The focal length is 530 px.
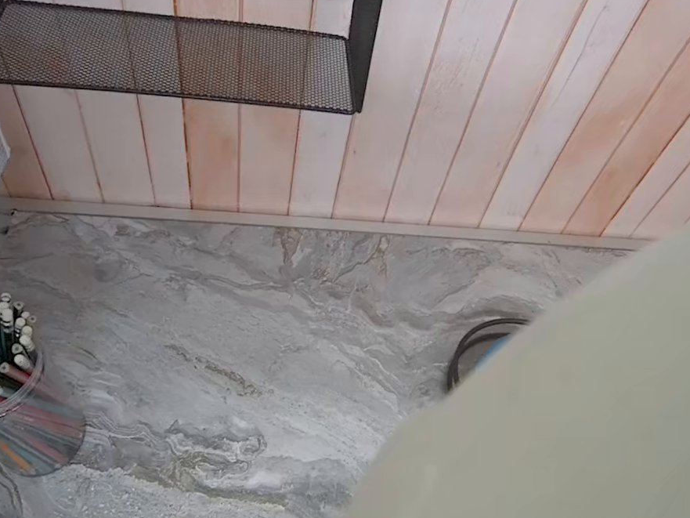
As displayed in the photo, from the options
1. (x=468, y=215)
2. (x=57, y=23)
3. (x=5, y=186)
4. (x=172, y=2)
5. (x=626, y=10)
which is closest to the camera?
(x=57, y=23)

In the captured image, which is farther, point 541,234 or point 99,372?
point 541,234

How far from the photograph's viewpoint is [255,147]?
68.7 cm

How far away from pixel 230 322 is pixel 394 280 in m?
0.223

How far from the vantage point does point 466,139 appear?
2.334ft

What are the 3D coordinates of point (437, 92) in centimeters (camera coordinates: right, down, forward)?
(10.7, -18.0, 65.8)

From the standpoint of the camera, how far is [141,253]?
66.5 centimetres

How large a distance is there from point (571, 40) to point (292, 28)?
1.031ft

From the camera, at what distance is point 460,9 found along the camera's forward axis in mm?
593

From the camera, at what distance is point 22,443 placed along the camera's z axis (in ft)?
1.440

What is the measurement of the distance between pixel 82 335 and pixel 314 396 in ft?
0.897

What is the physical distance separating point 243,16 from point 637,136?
1.709 ft

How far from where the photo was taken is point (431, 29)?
1.985ft

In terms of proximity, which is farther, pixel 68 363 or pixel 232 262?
pixel 232 262

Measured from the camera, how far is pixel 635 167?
2.522ft

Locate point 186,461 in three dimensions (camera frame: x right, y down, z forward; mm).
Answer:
(-166, 198, 520)

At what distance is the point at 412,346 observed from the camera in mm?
653

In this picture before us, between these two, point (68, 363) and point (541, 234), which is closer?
point (68, 363)

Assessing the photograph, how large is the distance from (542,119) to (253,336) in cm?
44.0

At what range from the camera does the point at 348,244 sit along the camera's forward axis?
0.731 m

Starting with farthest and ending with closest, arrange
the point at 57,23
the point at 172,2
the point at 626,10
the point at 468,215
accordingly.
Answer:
the point at 468,215 > the point at 626,10 > the point at 172,2 > the point at 57,23

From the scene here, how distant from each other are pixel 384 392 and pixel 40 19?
487 mm

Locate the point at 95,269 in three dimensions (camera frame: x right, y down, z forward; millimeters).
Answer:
(-311, 14, 639)
